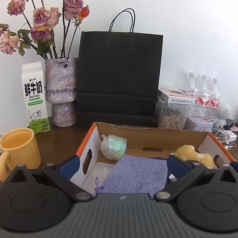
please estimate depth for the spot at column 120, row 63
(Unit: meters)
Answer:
0.385
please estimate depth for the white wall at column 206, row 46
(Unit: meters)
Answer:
0.431
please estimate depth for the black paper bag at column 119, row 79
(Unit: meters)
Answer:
0.402
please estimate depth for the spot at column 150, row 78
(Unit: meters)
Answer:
0.391
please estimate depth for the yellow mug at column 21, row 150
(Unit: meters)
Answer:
0.221
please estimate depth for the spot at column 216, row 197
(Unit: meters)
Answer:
0.045
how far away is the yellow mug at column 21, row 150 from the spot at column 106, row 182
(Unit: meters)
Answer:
0.185
